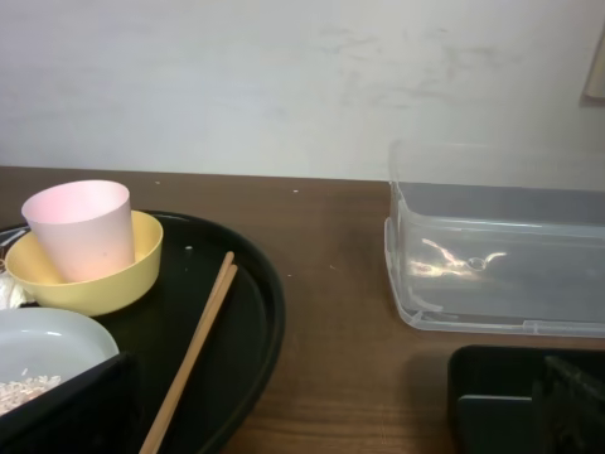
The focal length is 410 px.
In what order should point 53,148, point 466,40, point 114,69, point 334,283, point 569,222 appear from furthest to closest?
point 53,148, point 114,69, point 466,40, point 569,222, point 334,283

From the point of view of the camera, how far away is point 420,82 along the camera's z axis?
1.775 feet

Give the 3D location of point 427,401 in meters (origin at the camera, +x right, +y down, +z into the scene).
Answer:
(0.088, 0.122, 0.278)

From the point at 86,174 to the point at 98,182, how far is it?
0.298 meters

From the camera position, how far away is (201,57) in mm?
555

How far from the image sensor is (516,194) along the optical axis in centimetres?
46.5

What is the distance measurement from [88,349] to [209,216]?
0.772 ft

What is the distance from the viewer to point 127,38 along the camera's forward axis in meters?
0.554

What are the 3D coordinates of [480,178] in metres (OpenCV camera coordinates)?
(0.207, -0.056, 0.456)

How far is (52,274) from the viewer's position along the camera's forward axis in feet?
1.229

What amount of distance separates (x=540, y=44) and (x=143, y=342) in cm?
56.8

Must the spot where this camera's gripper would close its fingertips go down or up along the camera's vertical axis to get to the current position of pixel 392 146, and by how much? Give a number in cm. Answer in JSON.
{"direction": "up", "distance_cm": 11.9}

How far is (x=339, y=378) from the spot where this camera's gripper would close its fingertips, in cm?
22.0

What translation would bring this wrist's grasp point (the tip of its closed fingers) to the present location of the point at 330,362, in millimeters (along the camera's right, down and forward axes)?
(15, 69, 218)

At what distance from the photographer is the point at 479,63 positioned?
1.707 ft

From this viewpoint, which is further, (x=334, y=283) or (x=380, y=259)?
(x=380, y=259)

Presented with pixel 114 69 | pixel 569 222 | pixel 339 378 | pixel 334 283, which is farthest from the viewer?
pixel 114 69

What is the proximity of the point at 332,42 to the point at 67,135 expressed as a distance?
40.9cm

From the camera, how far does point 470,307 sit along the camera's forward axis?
33.4 cm

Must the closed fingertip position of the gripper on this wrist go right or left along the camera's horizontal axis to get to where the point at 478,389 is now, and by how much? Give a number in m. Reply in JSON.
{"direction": "right", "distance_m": 0.114}

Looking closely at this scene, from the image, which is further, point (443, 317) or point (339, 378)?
point (443, 317)

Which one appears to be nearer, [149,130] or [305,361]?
[305,361]

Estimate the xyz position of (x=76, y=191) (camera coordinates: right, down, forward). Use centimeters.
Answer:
(-19.5, -3.1, 37.0)

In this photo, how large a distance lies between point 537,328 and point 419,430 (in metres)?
0.146

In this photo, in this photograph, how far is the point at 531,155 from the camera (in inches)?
17.21

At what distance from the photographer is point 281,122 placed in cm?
58.7

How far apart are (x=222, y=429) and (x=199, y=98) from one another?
1.513ft
